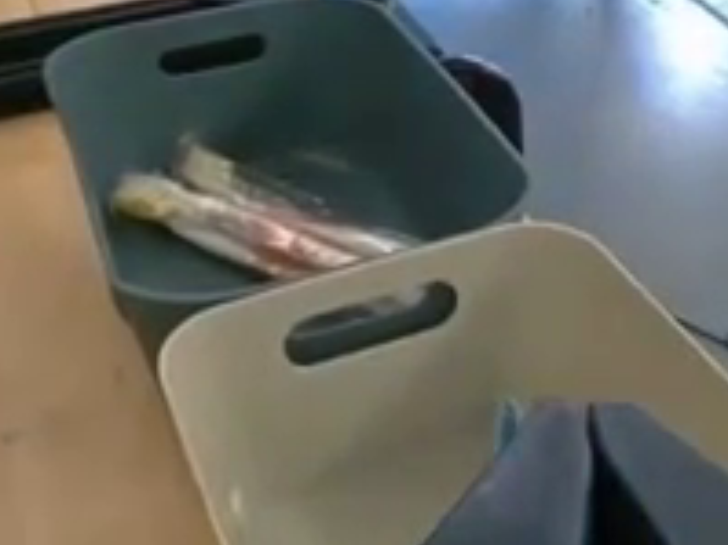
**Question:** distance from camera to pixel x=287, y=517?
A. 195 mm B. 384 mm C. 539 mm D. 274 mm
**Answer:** B.

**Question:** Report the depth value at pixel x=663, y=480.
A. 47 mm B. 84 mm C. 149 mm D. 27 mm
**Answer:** B.

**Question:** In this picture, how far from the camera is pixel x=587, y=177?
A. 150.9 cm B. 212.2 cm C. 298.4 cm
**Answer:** B.

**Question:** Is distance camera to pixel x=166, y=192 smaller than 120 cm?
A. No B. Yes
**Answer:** B.

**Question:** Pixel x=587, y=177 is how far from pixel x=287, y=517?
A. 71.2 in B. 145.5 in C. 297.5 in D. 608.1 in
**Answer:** A.

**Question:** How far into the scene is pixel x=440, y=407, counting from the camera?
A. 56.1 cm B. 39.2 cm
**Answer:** B.

